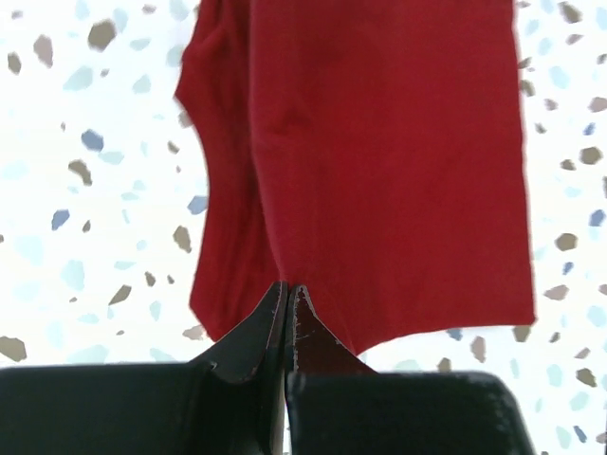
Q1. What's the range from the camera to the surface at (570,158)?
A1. 0.287 m.

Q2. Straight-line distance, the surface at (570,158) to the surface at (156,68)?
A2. 0.316 m.

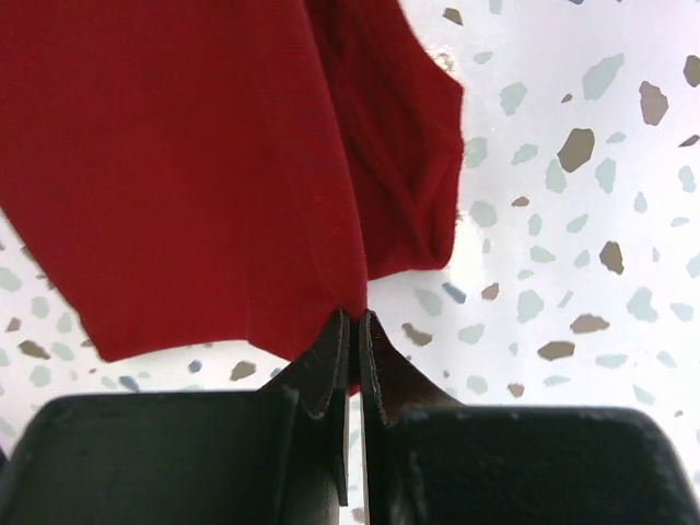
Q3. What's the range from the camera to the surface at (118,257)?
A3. 0.240 m.

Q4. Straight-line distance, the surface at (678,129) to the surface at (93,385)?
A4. 0.369 m.

